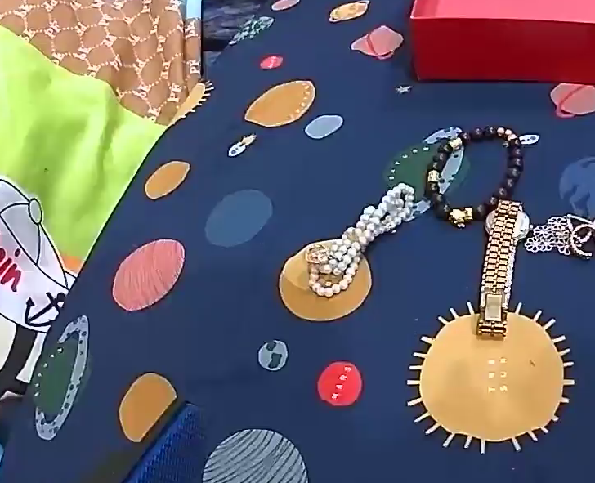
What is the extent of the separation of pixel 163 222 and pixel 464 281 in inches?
7.24

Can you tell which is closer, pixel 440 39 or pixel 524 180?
pixel 524 180

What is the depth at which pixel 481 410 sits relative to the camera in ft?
0.600

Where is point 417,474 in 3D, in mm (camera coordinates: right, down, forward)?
(43, 90, 175)

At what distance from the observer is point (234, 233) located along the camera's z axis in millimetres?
283

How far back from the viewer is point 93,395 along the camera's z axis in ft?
0.792

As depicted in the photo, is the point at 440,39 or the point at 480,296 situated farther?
the point at 440,39

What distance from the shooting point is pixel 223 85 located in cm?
39.7

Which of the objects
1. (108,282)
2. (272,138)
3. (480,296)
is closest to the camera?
(480,296)

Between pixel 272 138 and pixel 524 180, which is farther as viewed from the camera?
pixel 272 138

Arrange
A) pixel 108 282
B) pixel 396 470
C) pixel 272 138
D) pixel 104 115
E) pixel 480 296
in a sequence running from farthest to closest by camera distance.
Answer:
pixel 104 115, pixel 272 138, pixel 108 282, pixel 480 296, pixel 396 470

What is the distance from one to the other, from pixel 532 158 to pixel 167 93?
1.079 ft

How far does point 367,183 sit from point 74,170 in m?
0.243

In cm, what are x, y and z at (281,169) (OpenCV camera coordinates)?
(-1.0, -4.4, 30.6)

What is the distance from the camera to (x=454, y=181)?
0.860 feet

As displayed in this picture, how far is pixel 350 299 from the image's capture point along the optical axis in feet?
0.770

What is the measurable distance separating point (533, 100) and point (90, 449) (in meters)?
0.324

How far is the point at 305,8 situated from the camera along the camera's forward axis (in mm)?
456

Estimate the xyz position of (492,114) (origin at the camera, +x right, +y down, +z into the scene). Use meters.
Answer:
(0.118, -0.079, 0.287)

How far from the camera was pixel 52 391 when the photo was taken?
25.1 cm

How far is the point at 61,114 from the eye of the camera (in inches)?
14.77

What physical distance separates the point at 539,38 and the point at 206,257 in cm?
23.8

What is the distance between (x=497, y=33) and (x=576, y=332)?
19.1 centimetres
